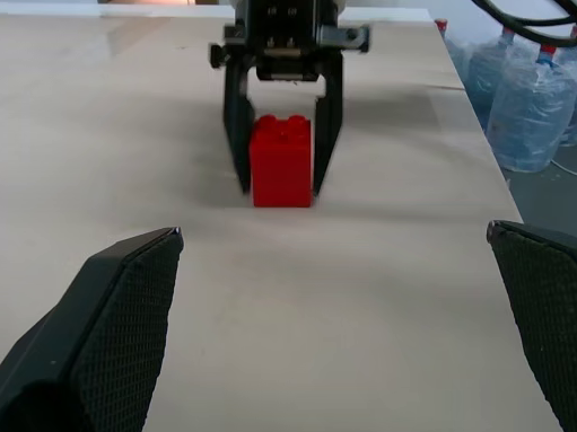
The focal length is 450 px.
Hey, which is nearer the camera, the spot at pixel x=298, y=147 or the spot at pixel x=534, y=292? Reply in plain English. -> Looks like the spot at pixel x=534, y=292.
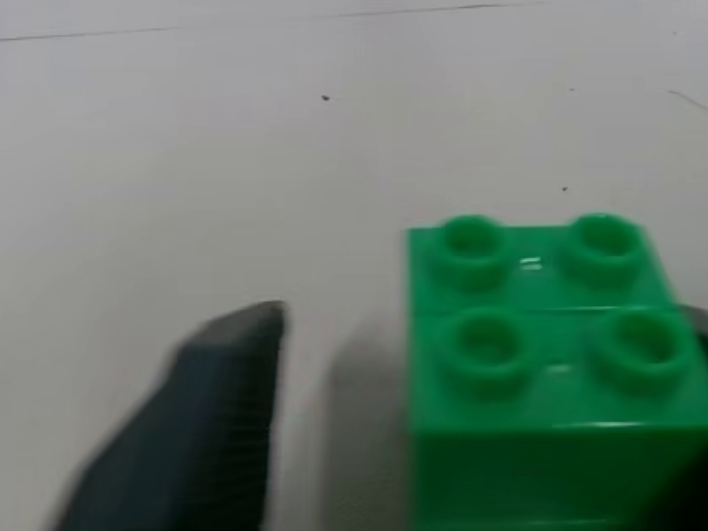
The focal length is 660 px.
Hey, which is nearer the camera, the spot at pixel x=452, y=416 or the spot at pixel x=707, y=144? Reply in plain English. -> Looks like the spot at pixel x=452, y=416.
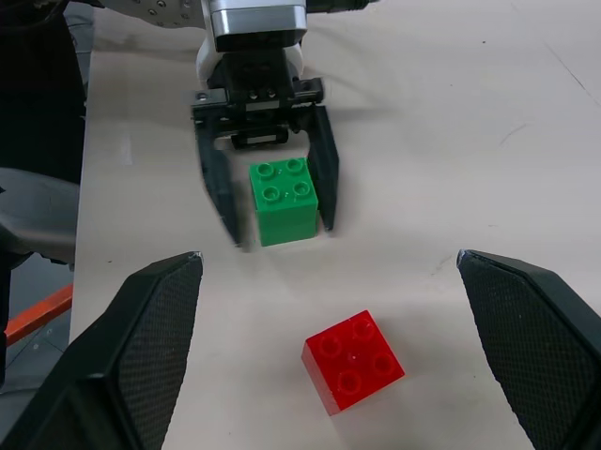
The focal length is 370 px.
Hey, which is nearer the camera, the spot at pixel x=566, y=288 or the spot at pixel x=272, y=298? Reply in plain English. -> Looks like the spot at pixel x=566, y=288.
